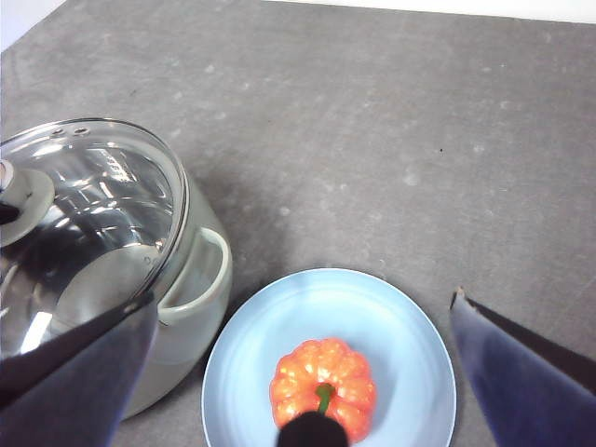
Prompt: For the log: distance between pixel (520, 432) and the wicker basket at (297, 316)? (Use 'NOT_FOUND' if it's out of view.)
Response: NOT_FOUND

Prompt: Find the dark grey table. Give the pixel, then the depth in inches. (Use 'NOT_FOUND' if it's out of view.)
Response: (391, 121), 21 inches

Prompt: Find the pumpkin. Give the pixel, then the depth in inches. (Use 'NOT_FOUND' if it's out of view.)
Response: (322, 372), 12 inches

